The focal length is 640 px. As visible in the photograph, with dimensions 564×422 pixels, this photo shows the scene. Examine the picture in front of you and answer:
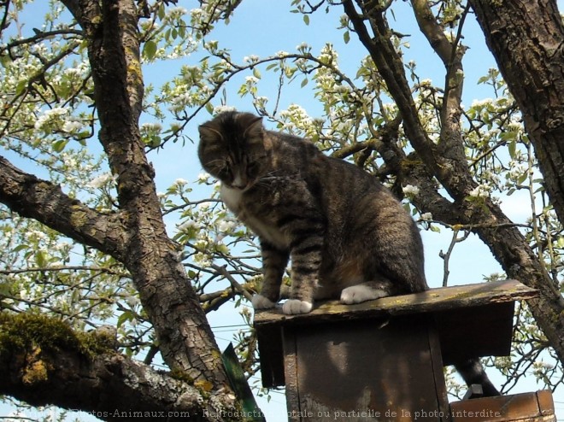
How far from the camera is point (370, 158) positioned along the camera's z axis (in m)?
5.52

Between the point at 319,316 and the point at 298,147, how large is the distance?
59.7 inches

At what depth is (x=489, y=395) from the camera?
9.93 ft

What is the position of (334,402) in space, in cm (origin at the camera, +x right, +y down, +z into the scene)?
(21, 76, 253)

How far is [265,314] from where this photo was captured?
9.05 feet

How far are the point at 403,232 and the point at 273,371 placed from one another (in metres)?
0.99

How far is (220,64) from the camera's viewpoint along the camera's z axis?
5.01m

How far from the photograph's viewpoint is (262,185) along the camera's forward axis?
3.58m

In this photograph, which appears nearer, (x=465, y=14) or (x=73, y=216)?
(x=73, y=216)

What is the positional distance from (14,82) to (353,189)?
5.75 metres

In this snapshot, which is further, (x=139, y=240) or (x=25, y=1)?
(x=25, y=1)

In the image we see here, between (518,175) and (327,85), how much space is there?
6.81 feet

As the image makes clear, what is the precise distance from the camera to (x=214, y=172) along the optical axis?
3.82 m

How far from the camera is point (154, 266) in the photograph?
303 cm

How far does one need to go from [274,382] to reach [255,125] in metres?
1.48

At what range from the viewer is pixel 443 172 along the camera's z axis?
4.31m

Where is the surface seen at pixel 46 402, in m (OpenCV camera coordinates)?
(-0.71, 0.58, 1.93)

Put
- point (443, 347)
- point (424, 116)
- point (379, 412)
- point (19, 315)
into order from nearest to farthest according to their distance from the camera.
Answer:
point (19, 315) < point (379, 412) < point (443, 347) < point (424, 116)

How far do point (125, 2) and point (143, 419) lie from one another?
272 centimetres

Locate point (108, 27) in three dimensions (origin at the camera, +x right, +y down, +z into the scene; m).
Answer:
(-0.84, -0.89, 3.10)

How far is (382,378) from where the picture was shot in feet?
8.35

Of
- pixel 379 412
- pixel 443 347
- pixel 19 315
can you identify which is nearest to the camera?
pixel 19 315

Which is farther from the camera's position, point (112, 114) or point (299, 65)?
point (299, 65)
